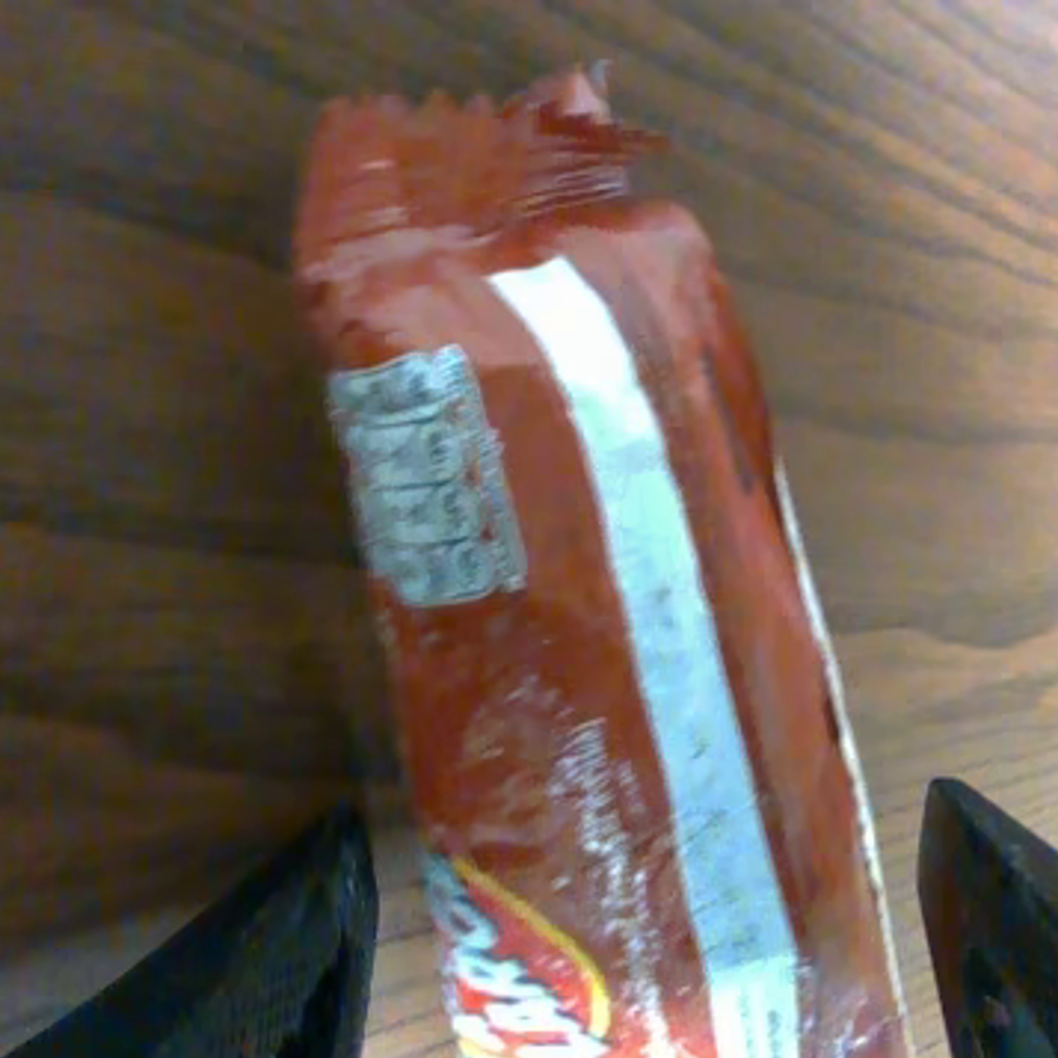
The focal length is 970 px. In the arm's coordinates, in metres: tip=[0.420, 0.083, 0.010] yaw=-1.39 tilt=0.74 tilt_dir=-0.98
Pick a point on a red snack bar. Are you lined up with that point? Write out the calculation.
Red snack bar: pixel (626, 742)
Going straight down, the gripper lands at: (611, 882)
Error right in the image: about -0.010 m
Error up in the image: about 0.020 m
Image right, in the arm's axes = (cos(yaw), sin(yaw)) = (cos(-1.39), sin(-1.39)) = (0.180, -0.984)
Image up, in the arm's axes = (-sin(yaw), cos(yaw)) = (0.984, 0.180)
Move = error right * image right + error up * image up = -0.010 * (0.180, -0.984) + 0.020 * (0.984, 0.180) = (0.018, 0.013) m
Target = tip + move = (0.420, 0.083) + (0.018, 0.013) = (0.438, 0.096) m
Length of the move = sqrt(0.018^2 + 0.013^2) = 0.022 m
Lined up (within 0.02 m)? 0.022 >= 0.02, so no
